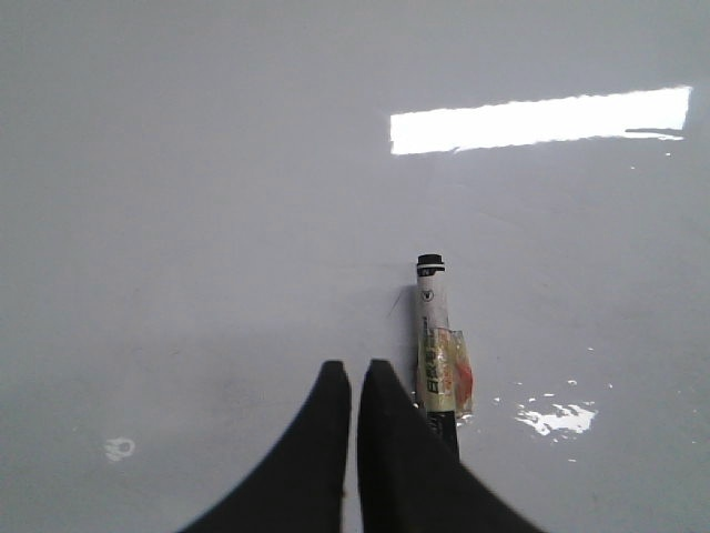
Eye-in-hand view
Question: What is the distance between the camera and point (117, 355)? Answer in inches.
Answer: Around 12.2in.

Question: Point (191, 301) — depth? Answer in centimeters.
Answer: Around 31.6cm.

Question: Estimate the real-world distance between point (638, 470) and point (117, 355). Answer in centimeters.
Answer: Around 28.9cm.

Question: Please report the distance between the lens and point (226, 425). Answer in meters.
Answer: Around 0.298m.

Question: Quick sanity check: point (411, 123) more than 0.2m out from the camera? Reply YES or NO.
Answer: YES.

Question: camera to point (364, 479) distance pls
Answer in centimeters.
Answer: Around 10.1cm.

